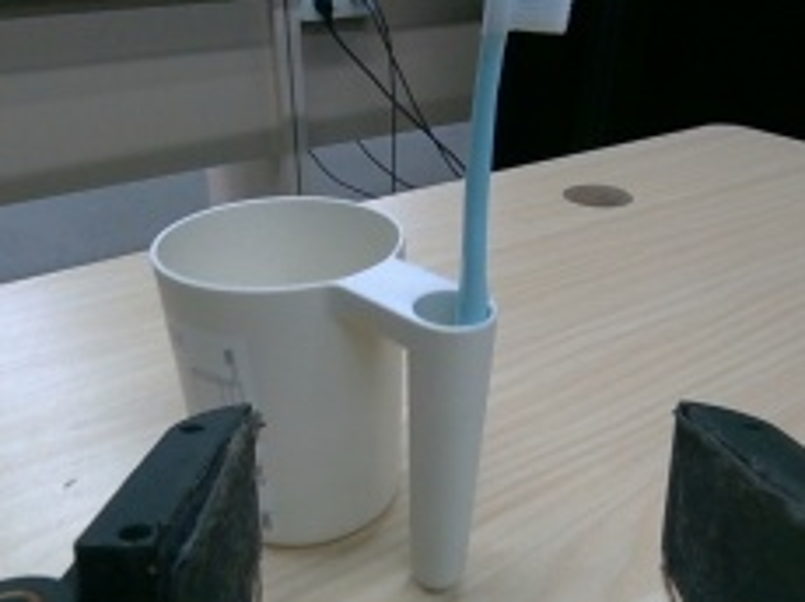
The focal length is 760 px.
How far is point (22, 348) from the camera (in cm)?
37.0
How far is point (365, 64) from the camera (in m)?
1.685
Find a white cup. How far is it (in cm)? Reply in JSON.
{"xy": [281, 372], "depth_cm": 21.4}
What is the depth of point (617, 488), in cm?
28.1
